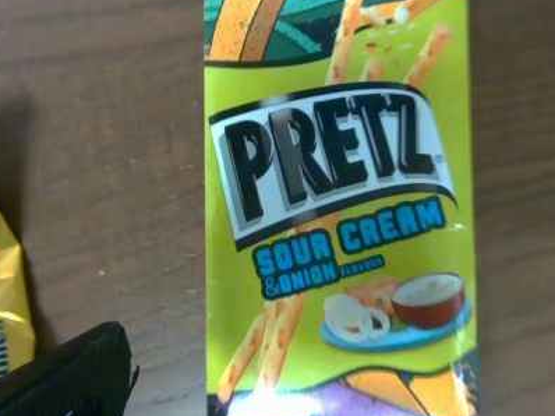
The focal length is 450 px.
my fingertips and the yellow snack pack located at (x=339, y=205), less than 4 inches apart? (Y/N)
Y.
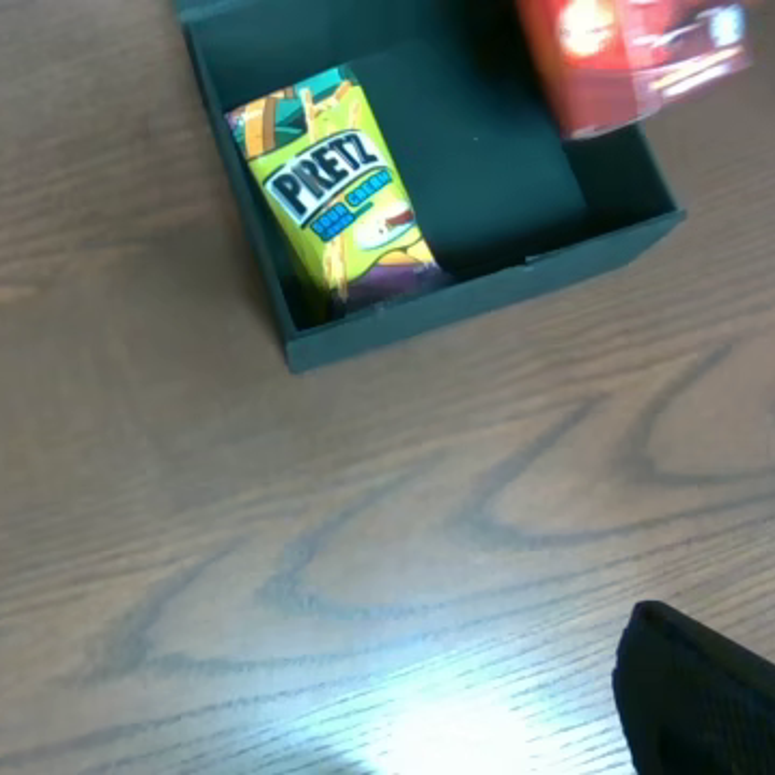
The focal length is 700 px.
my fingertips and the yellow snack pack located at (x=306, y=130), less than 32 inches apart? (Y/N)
Y.
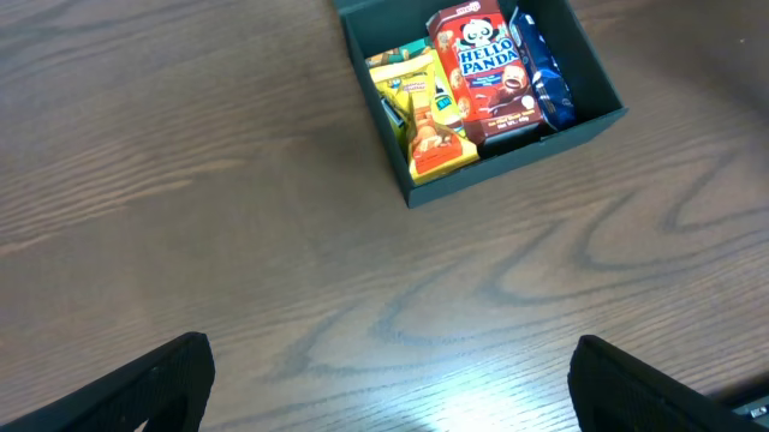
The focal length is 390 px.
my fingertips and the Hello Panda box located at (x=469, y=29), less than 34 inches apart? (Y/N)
Y.
